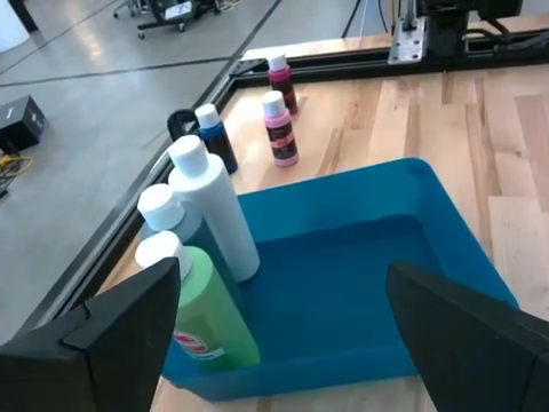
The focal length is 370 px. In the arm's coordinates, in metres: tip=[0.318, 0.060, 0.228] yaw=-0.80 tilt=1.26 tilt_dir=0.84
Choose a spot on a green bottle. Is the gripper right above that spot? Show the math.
Green bottle: at (207, 309)
Spot straight below the gripper: below the picture
Gap right in the picture ≈ -0.061 m
Gap up in the picture ≈ 0.071 m
Picture right, in the arm's axes = (cos(yaw), sin(yaw)) = (cos(-0.80), sin(-0.80)) = (0.697, -0.717)
Picture up, in the arm's axes = (-sin(yaw), cos(yaw)) = (0.717, 0.697)
Move = gap right * picture right + gap up * picture up = -0.061 * (0.697, -0.717) + 0.071 * (0.717, 0.697) = (0.008, 0.093) m
Goal = tip + move = (0.318, 0.060) + (0.008, 0.093) = (0.326, 0.153) m
Distance to move = sqrt(0.008^2 + 0.093^2) = 0.093 m
Lined up (within 0.02 m)? 0.093 >= 0.02, so no
